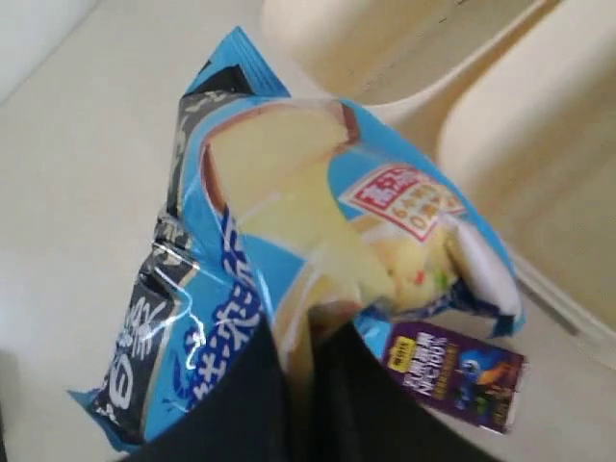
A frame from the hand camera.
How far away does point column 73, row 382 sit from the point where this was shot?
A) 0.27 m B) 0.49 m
B)

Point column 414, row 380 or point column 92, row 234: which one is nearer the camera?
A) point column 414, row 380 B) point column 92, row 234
A)

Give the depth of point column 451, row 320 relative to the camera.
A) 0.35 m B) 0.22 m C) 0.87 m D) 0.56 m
A)

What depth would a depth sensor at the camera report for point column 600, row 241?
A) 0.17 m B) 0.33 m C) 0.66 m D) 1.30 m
B)

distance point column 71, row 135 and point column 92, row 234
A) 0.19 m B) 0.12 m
A)

